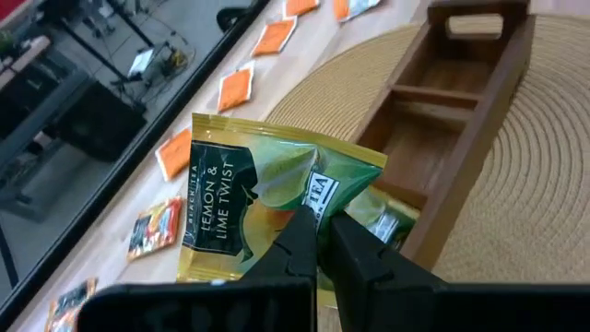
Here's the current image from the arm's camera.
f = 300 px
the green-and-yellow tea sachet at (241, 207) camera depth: 11.4 cm
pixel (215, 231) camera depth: 11.5 cm
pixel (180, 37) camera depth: 332.8 cm
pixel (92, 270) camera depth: 36.9 cm
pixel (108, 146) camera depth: 241.7 cm
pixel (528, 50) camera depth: 22.7 cm
